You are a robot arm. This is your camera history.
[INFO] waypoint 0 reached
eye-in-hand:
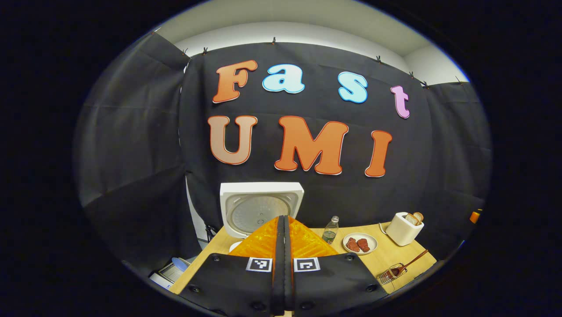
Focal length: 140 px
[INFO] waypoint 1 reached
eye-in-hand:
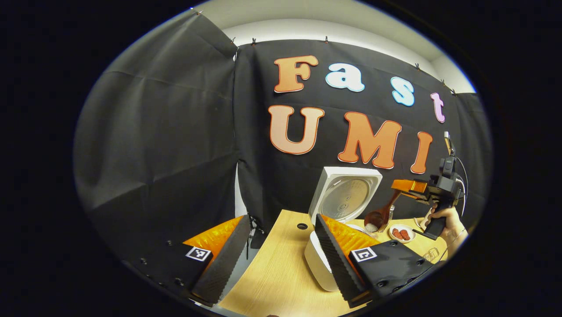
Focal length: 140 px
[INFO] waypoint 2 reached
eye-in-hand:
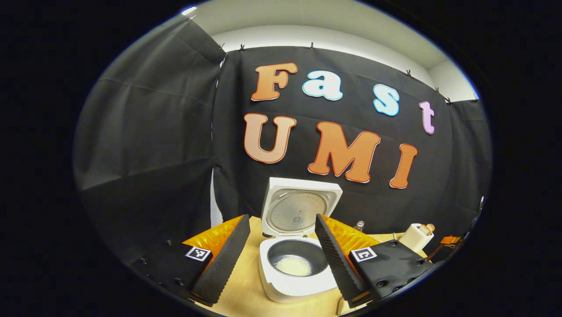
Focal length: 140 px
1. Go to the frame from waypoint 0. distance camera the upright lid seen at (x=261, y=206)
Around 379 millimetres
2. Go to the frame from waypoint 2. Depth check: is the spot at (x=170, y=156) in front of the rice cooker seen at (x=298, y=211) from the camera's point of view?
No
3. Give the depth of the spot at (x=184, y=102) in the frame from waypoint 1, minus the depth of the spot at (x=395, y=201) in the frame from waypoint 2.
-171 millimetres
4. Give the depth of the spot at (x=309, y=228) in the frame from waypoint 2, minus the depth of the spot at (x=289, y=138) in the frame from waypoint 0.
-258 millimetres
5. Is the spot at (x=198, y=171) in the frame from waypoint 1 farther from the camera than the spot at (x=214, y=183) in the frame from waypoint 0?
No
